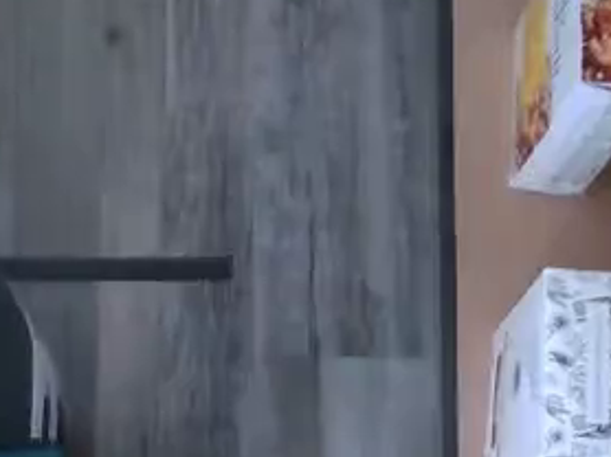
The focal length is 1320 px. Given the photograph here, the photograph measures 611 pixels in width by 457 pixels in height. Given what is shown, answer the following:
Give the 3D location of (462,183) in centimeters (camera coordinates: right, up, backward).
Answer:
(12.1, 3.5, -102.3)

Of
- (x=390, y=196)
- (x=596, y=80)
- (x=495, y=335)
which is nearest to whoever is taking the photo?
(x=596, y=80)

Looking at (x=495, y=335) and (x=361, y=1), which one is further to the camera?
(x=361, y=1)

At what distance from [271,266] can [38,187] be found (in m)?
0.19

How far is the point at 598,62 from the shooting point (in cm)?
83.9

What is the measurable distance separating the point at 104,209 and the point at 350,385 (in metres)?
0.24

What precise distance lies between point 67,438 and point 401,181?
0.34m

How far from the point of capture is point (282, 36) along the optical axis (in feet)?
3.73

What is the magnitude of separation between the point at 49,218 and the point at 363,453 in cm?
31.1

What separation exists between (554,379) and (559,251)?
232 mm

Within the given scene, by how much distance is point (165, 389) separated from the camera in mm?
1037

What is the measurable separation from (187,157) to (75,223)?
10.4cm

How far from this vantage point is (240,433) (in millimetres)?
1027

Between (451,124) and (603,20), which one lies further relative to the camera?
(451,124)

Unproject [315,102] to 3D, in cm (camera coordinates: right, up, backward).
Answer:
(0.9, 10.4, -111.9)

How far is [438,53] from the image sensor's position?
3.734 ft

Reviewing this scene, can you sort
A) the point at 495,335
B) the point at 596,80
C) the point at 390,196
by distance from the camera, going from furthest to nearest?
the point at 390,196
the point at 495,335
the point at 596,80

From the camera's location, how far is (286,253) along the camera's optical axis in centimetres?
107.6

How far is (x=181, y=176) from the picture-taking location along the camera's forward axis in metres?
1.09

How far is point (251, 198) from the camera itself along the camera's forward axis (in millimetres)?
1089

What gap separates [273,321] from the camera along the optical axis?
1.06 meters

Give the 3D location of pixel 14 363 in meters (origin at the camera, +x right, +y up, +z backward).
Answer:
(-0.152, -0.071, -0.706)

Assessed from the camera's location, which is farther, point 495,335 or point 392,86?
point 392,86
